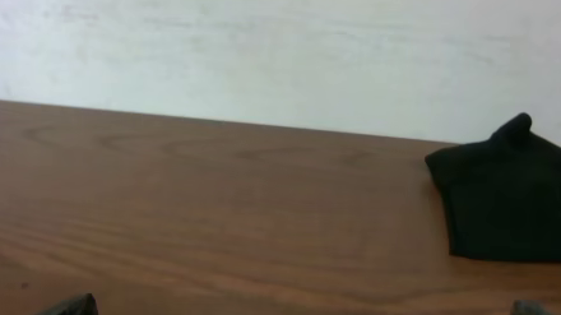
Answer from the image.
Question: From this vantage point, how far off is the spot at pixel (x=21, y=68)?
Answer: 0.678 m.

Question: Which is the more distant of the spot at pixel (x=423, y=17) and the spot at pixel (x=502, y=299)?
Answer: The spot at pixel (x=423, y=17).

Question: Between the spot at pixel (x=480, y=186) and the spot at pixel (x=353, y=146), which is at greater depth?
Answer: The spot at pixel (x=353, y=146).

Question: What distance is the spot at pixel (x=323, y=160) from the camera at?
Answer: 0.538 m.

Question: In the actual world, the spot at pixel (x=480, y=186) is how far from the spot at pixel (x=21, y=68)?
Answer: 0.690 m.

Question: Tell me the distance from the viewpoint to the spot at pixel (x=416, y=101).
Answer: 0.581 m.

